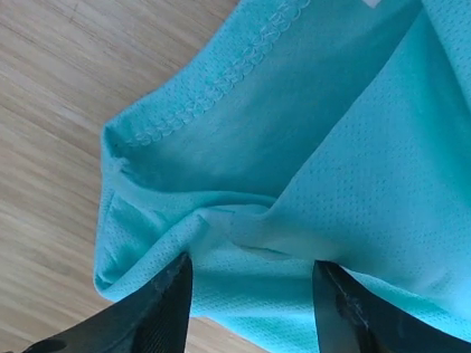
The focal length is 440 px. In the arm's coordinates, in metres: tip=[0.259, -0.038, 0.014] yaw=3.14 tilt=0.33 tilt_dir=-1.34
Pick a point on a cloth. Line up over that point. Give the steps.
Cloth: pixel (424, 140)
Spot straight below the gripper: (255, 268)
Offset right in the image ≈ 0.046 m
Offset up in the image ≈ 0.049 m
Image right, in the arm's axes = (cos(yaw), sin(yaw)) = (cos(3.14), sin(3.14)) = (-1.000, 0.002)
Image up, in the arm's axes = (-sin(yaw), cos(yaw)) = (-0.002, -1.000)
Move = offset right × image right + offset up × image up = 0.046 × (-1.000, 0.002) + 0.049 × (-0.002, -1.000) = (-0.046, -0.049) m
Goal = tip + move = (0.259, -0.038) + (-0.046, -0.049) = (0.213, -0.087) m
Length of the move = √((-0.046)² + (-0.049)²) = 0.067 m
Lined up before moving (within 0.02 m)? 0.067 ≥ 0.02, so no
